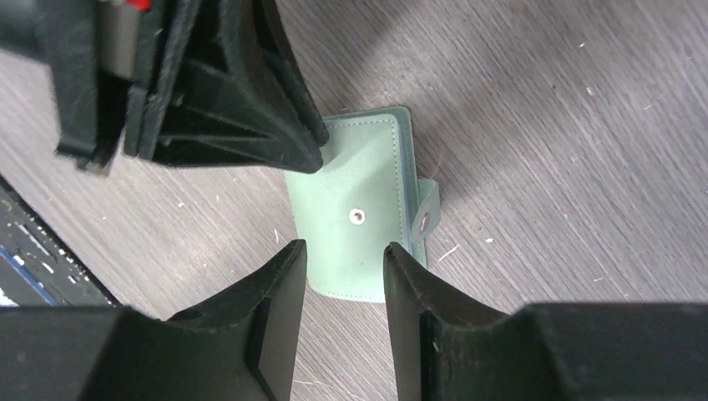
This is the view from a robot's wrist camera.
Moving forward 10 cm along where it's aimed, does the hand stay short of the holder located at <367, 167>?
No
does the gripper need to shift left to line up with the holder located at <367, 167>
No
